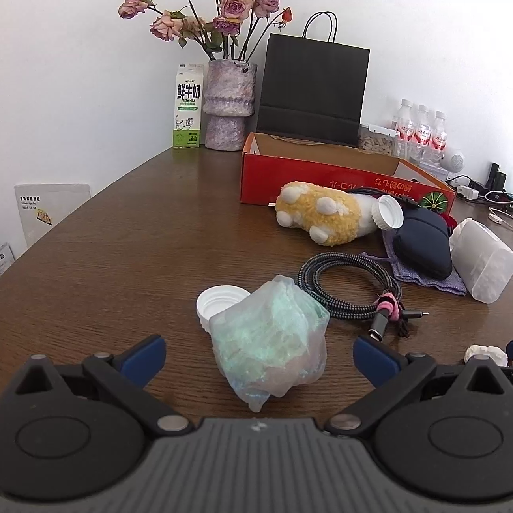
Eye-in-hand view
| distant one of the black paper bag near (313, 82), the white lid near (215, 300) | The black paper bag |
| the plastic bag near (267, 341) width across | 5.9 cm |
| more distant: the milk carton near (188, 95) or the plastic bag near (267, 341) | The milk carton |
